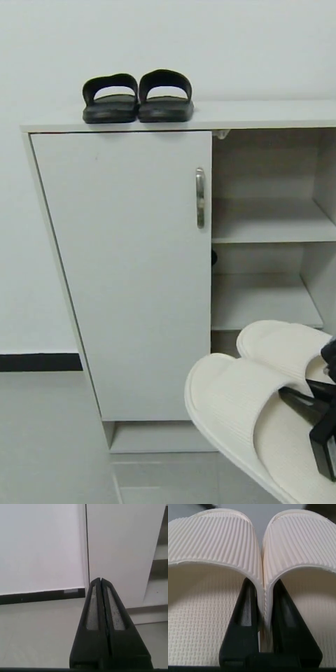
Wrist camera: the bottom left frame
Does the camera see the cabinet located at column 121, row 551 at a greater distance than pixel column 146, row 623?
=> No.
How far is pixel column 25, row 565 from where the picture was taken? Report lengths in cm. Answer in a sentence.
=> Pixel column 25, row 565 is at a depth of 58.5cm.
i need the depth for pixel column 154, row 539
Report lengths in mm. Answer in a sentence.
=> The z-distance from the camera to pixel column 154, row 539 is 371mm.
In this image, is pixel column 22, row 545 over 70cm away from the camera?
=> No.
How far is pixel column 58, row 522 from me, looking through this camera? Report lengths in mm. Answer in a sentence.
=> Measured from the camera, pixel column 58, row 522 is 512mm away.
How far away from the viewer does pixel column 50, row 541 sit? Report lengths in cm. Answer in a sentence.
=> The distance between the lens and pixel column 50, row 541 is 54.2cm.
